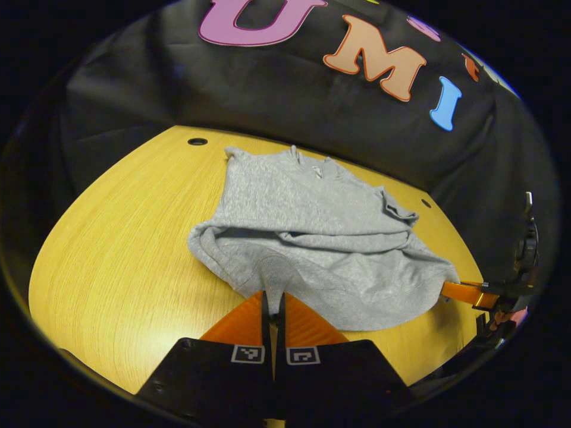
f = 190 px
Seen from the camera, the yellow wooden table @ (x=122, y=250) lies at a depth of 6.2 in.
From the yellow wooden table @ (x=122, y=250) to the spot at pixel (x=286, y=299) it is 7.7 in.
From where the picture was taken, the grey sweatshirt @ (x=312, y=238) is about 9.2 in away.
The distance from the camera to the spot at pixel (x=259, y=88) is 15.9 in.
